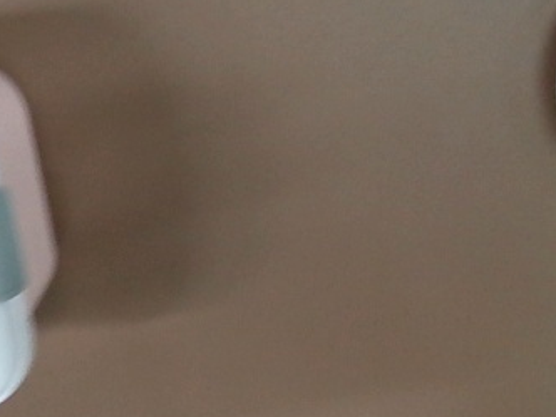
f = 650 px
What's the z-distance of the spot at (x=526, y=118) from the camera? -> 486 millimeters
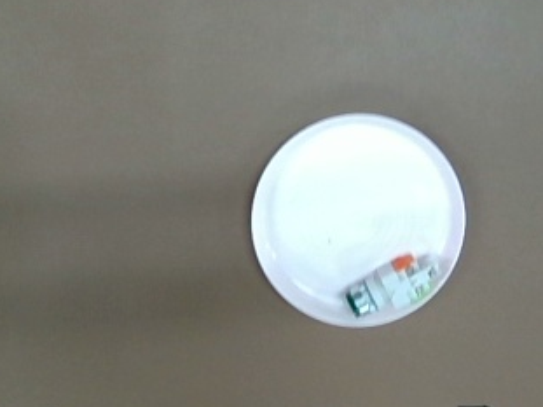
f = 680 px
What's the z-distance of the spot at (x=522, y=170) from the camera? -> 584 millimeters
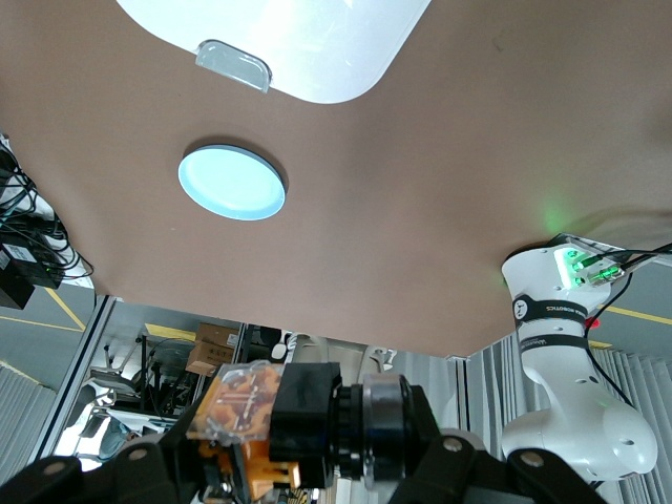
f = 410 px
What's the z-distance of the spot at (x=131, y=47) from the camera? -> 521 millimeters
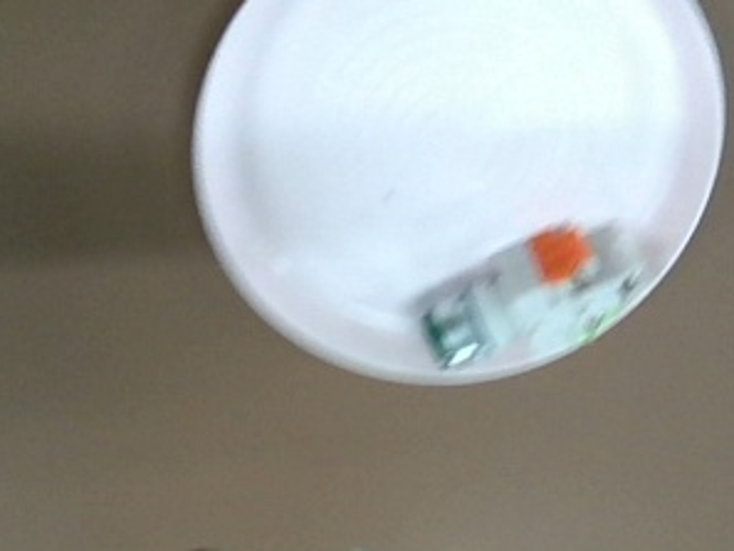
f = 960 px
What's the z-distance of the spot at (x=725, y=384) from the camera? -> 412 millimeters
